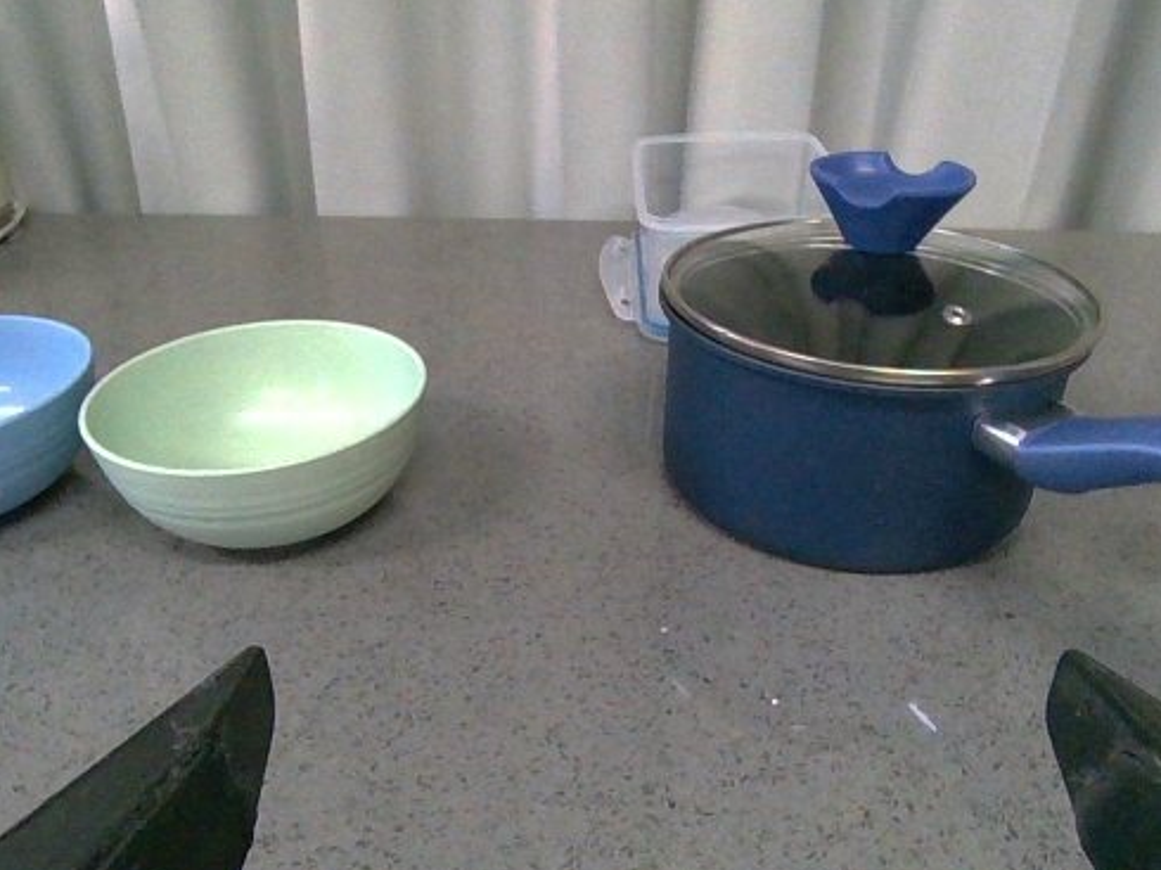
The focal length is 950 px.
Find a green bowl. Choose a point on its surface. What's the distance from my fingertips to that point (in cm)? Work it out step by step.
Where the fingertips would meet: pixel (639, 674), depth ≈ 10.0 cm
Green bowl: pixel (249, 437), depth ≈ 42.2 cm
Forward = object depth - fingertip depth = 42.2 - 10.0 = 32.2 cm
Right of the fingertips ≈ -14.9 cm
Down from the fingertips ≈ -3.4 cm
Straight-line distance = √(forward² + right² + down²) = √(32.2² + (-14.9)² + (-3.4)²) = 35.6 cm
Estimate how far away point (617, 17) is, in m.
0.681
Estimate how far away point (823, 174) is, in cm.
36.1
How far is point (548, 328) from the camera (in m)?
0.564
